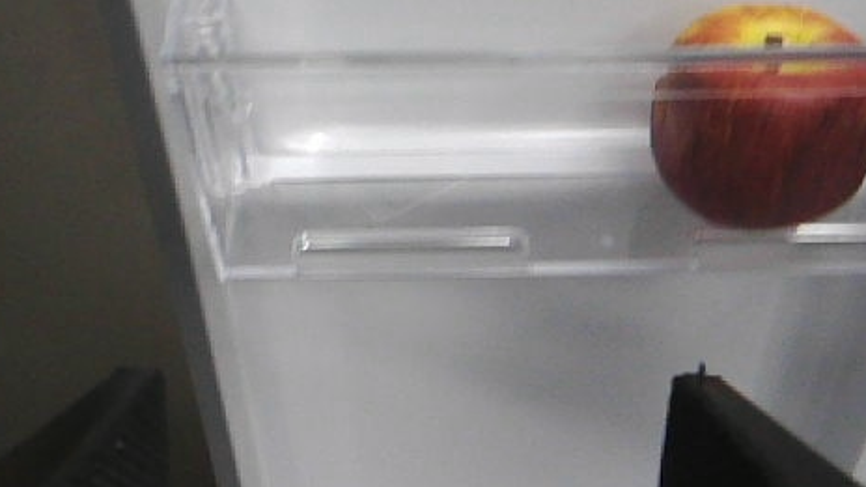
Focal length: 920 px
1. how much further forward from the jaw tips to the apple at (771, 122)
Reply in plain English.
Moving straight along its axis, the tool tip reaches the level of the apple at (771, 122) after 6.8 inches.
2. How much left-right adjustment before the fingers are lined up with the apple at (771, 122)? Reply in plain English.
Measured left/right from the fingertips, the apple at (771, 122) sits 4.3 inches to the right.
